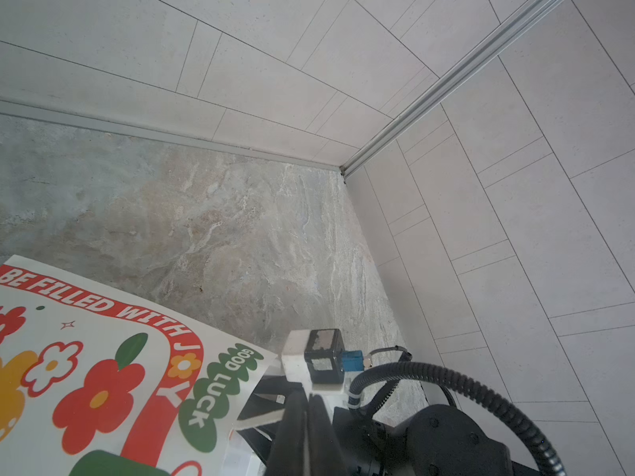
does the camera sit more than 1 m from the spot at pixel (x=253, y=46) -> No.
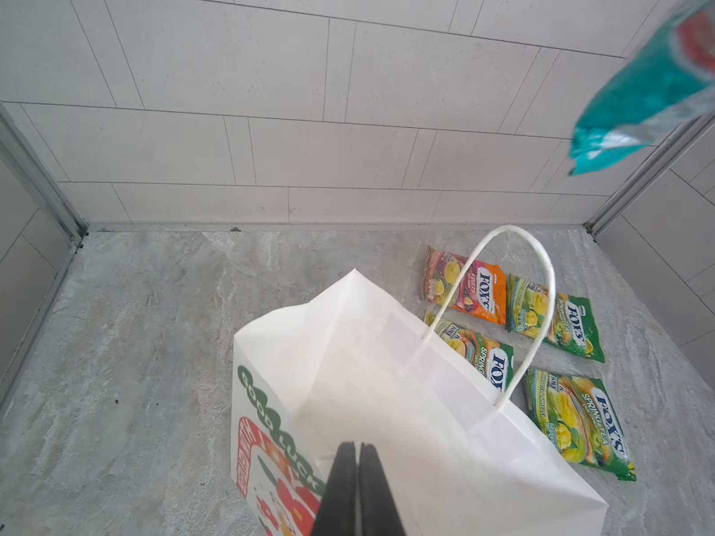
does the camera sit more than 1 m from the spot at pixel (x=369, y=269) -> No.
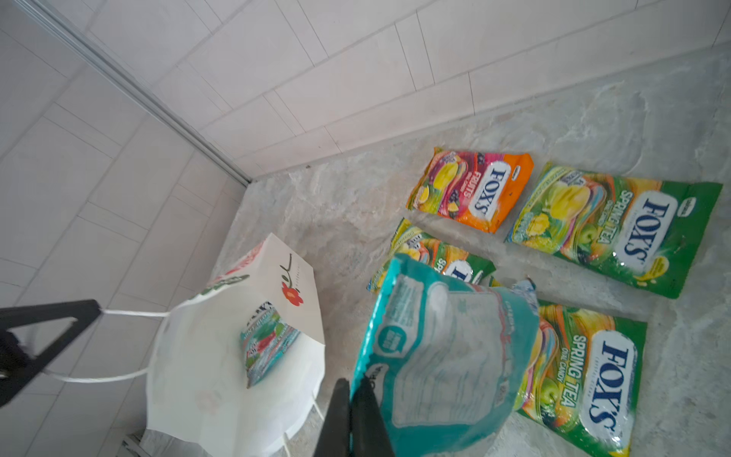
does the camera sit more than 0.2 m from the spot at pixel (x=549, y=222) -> Yes.
